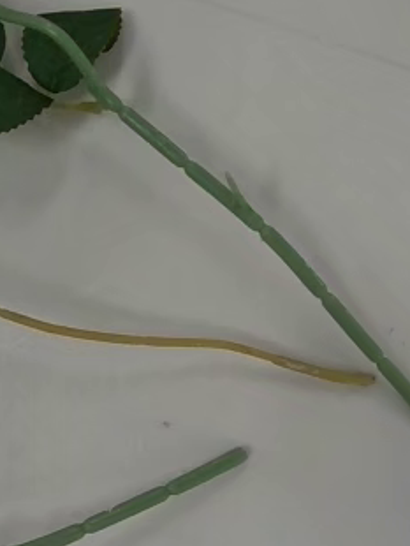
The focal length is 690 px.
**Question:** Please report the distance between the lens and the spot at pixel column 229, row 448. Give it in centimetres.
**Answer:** approx. 25.8 centimeters

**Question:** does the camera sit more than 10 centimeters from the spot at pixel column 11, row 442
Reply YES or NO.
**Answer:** YES

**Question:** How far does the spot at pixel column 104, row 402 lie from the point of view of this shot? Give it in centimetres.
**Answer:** approx. 25.8 centimeters

